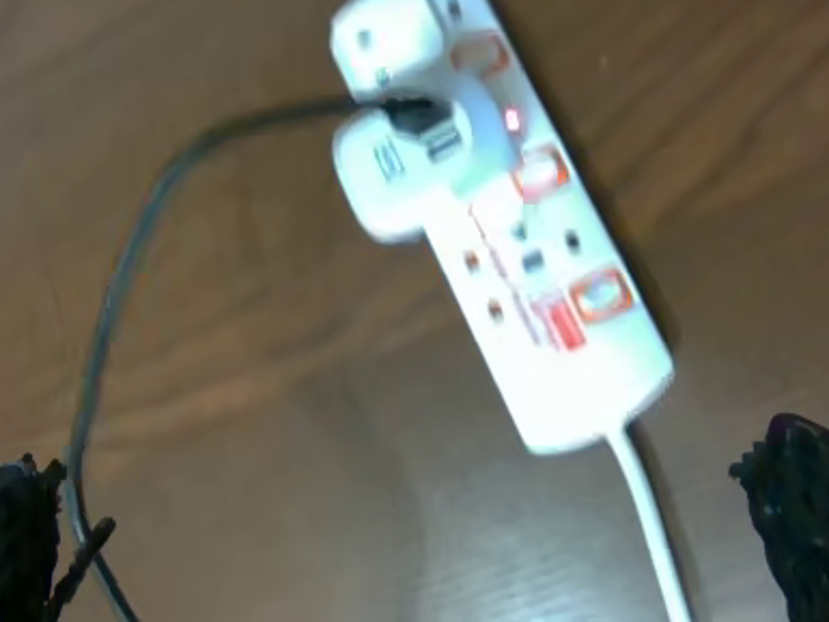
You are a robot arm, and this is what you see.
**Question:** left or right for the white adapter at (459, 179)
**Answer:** The answer is right.

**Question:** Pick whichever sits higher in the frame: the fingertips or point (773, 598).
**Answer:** In the frame, the fingertips appear higher than point (773, 598).

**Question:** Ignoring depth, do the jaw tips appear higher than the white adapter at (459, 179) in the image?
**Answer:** No.

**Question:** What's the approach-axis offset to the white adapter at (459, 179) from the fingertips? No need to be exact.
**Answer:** About 17 cm.

